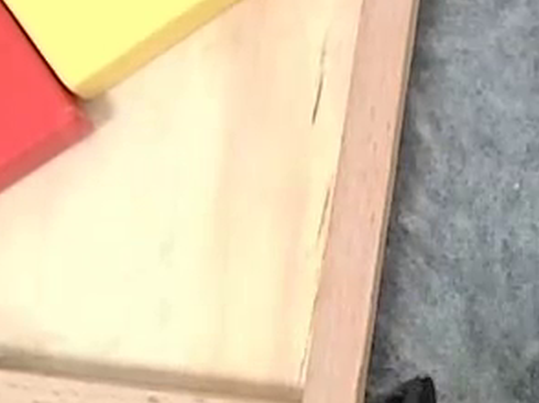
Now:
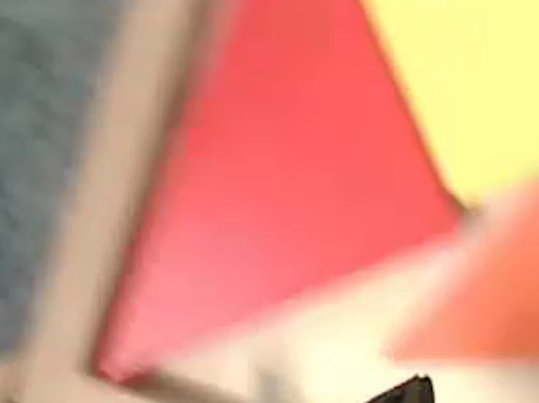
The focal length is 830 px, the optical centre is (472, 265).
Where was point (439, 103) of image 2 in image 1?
[32, 2]
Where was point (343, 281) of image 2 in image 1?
out of view
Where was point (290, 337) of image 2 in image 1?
out of view
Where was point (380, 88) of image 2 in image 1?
out of view
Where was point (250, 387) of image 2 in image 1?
out of view
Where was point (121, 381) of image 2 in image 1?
out of view
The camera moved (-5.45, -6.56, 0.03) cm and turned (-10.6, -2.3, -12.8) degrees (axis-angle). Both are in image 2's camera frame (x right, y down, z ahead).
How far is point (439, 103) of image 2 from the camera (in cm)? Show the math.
In image 1: (32, 2)
Lens distortion: small
Corrected for the turn = (32, 2) rotated by (10.6, 2.3, 12.8) degrees = (127, -269)
Parallax in y = -269 - 103 = -372 px
Pixels from centre = -269 - 265 = -534 px
Depth = (focal length · move down - pixels from centre · move ahead) / parallax = (830 · (-6.56) - (-534) · 0.03) / (-372) = (-5444.8 - (-16.02)) / (-372) = -5428.78 / (-372) = 14.6 cm
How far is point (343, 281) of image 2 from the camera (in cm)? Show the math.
In image 1: out of view, so can't triangulate
Estimated depth ≈ 15.2 cm
